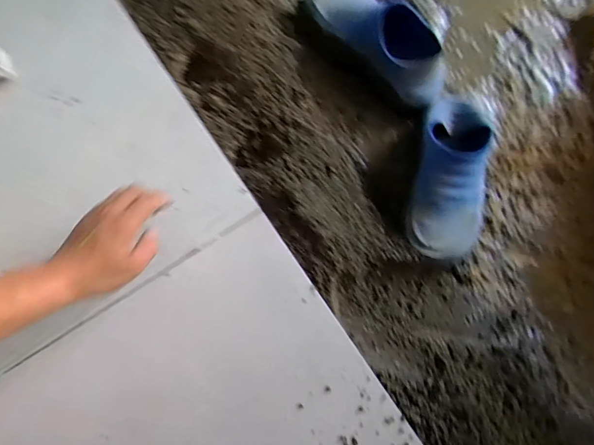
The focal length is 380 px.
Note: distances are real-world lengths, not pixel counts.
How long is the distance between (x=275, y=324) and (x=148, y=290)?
0.539ft

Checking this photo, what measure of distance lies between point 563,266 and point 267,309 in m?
0.50

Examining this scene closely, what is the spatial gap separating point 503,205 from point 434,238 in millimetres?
164

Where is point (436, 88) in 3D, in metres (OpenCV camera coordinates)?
(0.215, -0.210, 0.620)

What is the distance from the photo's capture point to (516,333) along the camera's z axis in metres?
0.57

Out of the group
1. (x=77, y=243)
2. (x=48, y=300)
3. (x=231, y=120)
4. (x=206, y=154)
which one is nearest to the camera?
(x=48, y=300)

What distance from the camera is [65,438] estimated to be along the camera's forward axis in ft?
1.38

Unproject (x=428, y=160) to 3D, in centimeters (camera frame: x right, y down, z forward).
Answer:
(18.7, -8.9, 57.1)

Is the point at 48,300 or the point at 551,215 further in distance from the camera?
the point at 551,215

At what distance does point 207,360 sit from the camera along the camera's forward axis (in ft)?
1.48

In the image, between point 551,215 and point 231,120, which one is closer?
point 231,120

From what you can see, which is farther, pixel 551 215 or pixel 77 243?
pixel 551 215

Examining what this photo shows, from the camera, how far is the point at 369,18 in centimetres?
56.8

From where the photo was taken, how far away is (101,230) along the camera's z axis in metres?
0.37

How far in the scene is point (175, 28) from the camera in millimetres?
551

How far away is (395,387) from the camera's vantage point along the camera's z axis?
46.8cm

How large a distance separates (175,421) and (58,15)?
60.5 cm

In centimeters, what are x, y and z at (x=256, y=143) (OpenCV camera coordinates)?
(-6.0, -11.4, 55.2)

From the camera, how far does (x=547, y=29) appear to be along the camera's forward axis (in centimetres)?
70.2

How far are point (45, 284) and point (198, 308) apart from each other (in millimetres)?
179

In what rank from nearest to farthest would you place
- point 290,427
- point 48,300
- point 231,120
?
point 48,300
point 290,427
point 231,120

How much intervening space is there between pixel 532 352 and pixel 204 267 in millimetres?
466

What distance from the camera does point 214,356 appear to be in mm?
453
